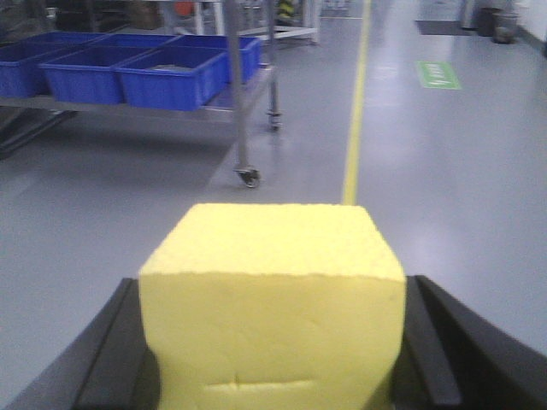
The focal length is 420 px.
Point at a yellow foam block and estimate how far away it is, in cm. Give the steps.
Pixel: (273, 255)
Opposite edges: (141, 306), (404, 306)
Size in pixels = 404 - 141 = 263 px
Actual size: about 5.3 cm
Distance = focal length * actual size / size in pixels = 420 * 5.3 / 263 = 8.5 cm
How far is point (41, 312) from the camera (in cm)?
136.9
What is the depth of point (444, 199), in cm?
186.9
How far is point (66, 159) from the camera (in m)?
2.30
